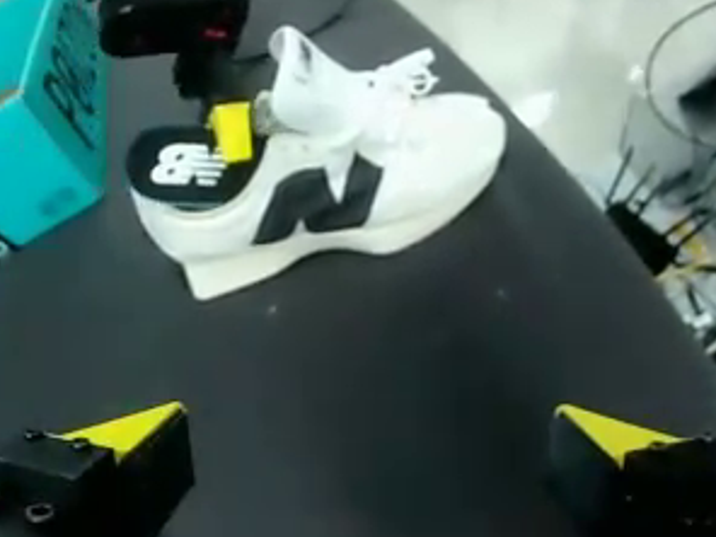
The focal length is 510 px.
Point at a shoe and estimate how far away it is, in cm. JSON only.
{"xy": [376, 163], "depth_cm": 36.3}
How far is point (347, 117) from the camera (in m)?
0.339
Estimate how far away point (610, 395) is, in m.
0.300
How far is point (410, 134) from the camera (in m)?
0.370
